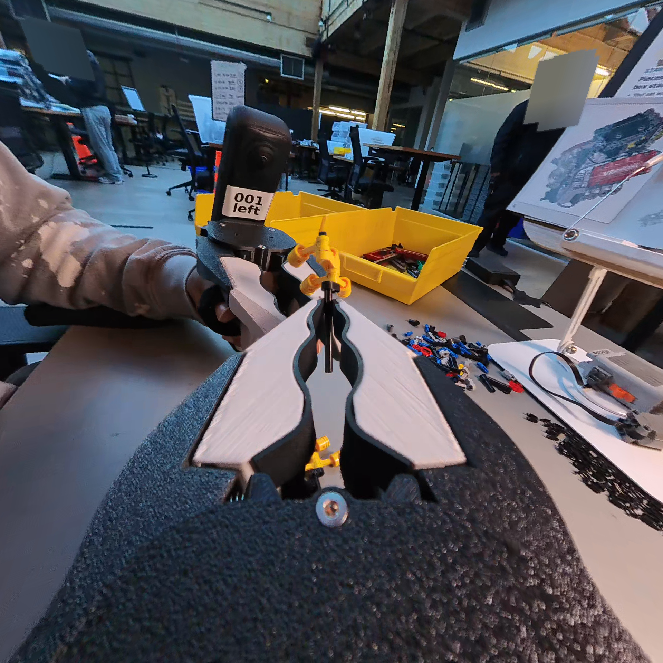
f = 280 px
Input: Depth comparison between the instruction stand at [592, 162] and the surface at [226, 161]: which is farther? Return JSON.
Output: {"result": "instruction stand at [592, 162]"}
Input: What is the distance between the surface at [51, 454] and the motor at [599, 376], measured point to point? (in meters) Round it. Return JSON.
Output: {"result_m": 0.51}
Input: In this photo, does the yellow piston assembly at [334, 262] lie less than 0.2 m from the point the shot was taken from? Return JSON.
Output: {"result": true}
